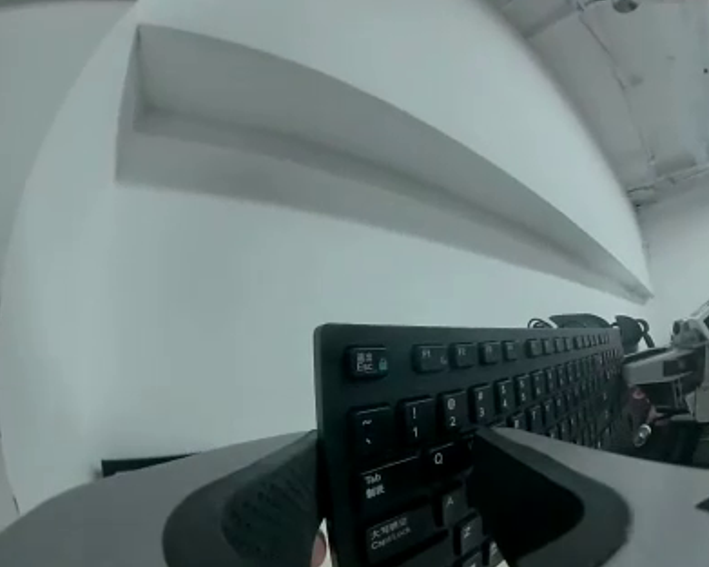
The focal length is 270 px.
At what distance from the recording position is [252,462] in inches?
2.46

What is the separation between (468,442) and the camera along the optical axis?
0.091 metres

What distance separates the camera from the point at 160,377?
12.95 inches

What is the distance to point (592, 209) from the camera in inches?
40.03

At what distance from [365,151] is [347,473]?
57.4 centimetres

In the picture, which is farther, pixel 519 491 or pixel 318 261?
pixel 318 261

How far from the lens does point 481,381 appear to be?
10.1 cm

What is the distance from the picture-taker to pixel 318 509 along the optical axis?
74 millimetres

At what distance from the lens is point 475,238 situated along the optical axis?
2.338ft

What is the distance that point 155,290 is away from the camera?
35.1cm

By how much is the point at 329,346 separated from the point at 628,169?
4.527 metres

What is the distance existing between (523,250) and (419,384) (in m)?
0.953

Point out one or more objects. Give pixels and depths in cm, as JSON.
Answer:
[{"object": "wall shelf", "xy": [369, 182], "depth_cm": 56.7}]

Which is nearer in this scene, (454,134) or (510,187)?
(454,134)

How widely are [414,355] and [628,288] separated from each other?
309.8 centimetres

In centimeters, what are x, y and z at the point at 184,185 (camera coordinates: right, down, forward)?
(-26.8, -15.1, 39.6)

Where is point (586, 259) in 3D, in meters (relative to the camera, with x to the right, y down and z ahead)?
(1.272, -0.147, 1.186)

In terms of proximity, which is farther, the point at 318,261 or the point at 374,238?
the point at 374,238
